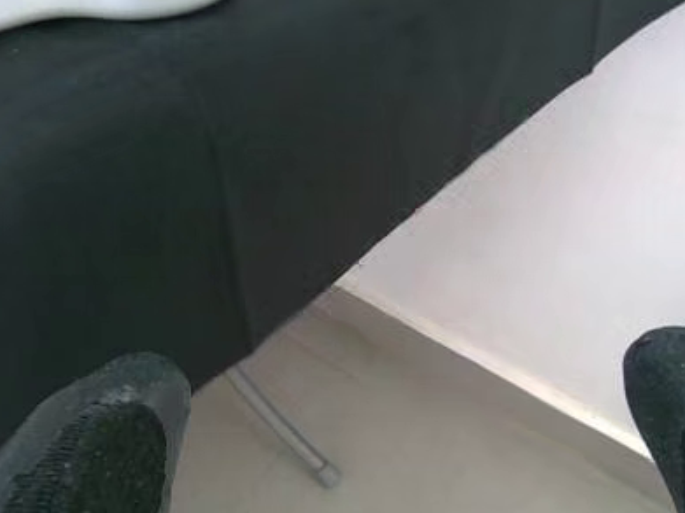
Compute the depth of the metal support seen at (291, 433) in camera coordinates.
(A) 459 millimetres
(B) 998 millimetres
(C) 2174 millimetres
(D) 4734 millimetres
B
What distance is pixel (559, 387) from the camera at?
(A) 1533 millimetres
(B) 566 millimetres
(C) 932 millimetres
C
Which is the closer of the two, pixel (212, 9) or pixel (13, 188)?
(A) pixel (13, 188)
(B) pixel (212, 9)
A
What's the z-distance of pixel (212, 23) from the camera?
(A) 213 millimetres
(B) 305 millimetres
A
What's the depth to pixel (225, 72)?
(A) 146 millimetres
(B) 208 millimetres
B
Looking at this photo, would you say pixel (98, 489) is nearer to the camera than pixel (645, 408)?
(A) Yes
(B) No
A
